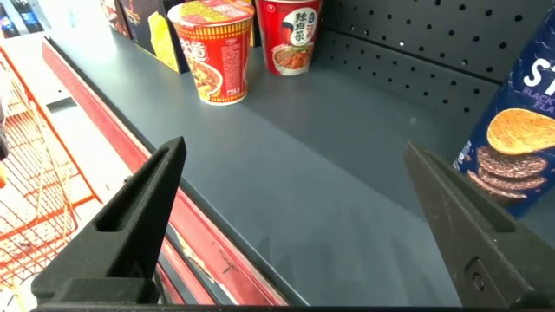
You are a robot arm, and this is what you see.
<question>Depth of the spot at (395, 30) from the viewer? Tell me briefly.</question>
<answer>The spot at (395, 30) is at a depth of 344 millimetres.</answer>
<question>Would the spot at (329, 165) be more than 400 millimetres from the camera in this shot? Return a boolean.</question>
<answer>False</answer>
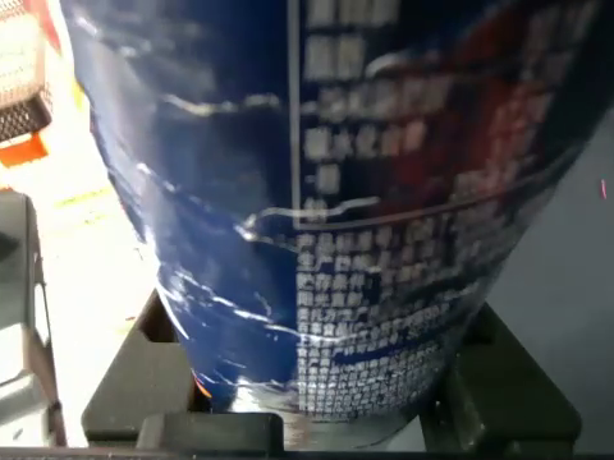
<question>Depth of the spot at (42, 107) from the viewer? Tell me briefly.</question>
<answer>The spot at (42, 107) is at a depth of 608 millimetres.</answer>
<question>Would the spot at (41, 130) be more than 800 millimetres from the camera in this shot? Return a boolean.</question>
<answer>False</answer>
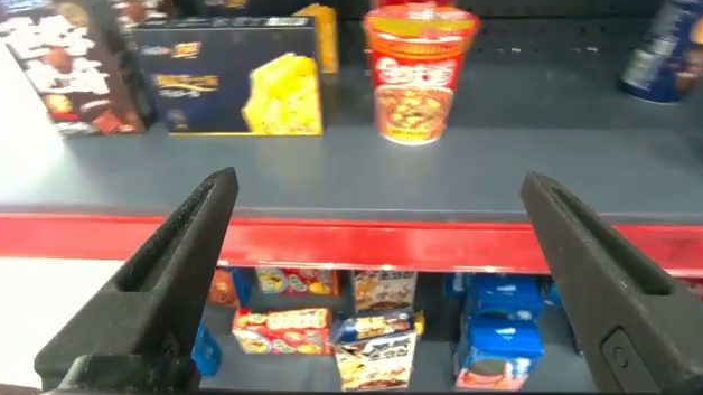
<question>Depth of the spot at (389, 279) from the viewer? Tell me briefly.</question>
<answer>The spot at (389, 279) is at a depth of 558 millimetres.</answer>
<question>Would the spot at (504, 307) be more than 1000 millimetres from the camera in this shot? Return a boolean.</question>
<answer>False</answer>
